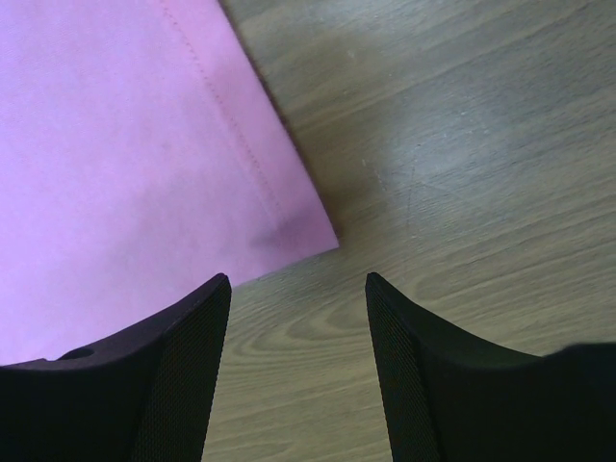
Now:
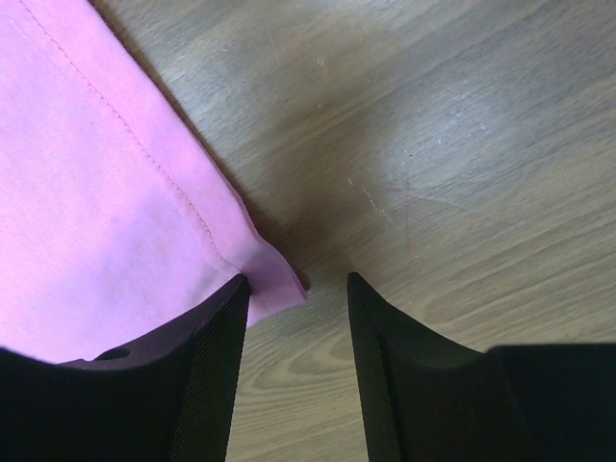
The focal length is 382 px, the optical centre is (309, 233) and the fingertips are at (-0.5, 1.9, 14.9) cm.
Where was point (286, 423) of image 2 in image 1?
[277, 386]
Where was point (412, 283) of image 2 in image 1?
[407, 261]
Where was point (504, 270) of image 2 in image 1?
[489, 257]
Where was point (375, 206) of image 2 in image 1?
[383, 187]
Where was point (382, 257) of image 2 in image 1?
[384, 234]
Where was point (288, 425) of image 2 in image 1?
[278, 388]
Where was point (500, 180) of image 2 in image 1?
[492, 175]
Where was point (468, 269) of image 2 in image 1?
[457, 253]
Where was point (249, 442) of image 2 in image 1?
[240, 401]
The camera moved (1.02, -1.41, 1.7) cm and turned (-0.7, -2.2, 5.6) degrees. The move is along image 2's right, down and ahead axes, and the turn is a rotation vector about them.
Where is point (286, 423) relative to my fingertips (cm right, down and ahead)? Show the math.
Same point in image 1: (277, 386)
Lens distortion: small
Corrected for the turn = (277, 386) rotated by (0.7, 2.2, -5.6) degrees = (307, 382)
Parallax in y = 382 - 423 = -41 px
Pixels from centre = 382 - 233 = 149 px
Depth = (focal length × move down - pixels from centre × move ahead) / parallax = (382 × (-1.41) - 149 × 1.7) / (-41) = (-538.62 - 253.3) / (-41) = -791.92 / (-41) = 19.3 cm
Right of the camera = (x - centre x) × depth / focal length = (286 - 309) × 19.3 / 382 = -1.2 cm
Down from the camera = (y - centre y) × depth / focal length = (423 - 233) × 19.3 / 382 = 9.6 cm
Offset = (right, down, depth) - fingertips = (-1.2, 9.6, 19.3) - (-0.5, 1.9, 14.9) = (-0.7, 7.7, 4.4) cm
Between the fingers? no
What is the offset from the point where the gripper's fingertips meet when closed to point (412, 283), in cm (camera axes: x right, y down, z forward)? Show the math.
Same point in image 1: (407, 261)
Lens distortion: small
Corrected for the turn = (407, 261) rotated by (0.7, 2.2, -5.6) degrees = (425, 246)
Parallax in y = 246 - 283 = -37 px
Pixels from centre = 246 - 233 = 13 px
Depth = (focal length × move down - pixels from centre × move ahead) / parallax = (382 × (-1.41) - 13 × 1.7) / (-37) = (-538.62 - 22.1) / (-37) = -560.72 / (-37) = 15.2 cm
Right of the camera = (x - centre x) × depth / focal length = (412 - 309) × 15.2 / 382 = 4.1 cm
Down from the camera = (y - centre y) × depth / focal length = (283 - 233) × 15.2 / 382 = 2.0 cm
Offset = (right, down, depth) - fingertips = (4.1, 2.0, 15.2) - (-0.5, 1.9, 14.9) = (4.6, 0.1, 0.3) cm
Between the fingers? maybe
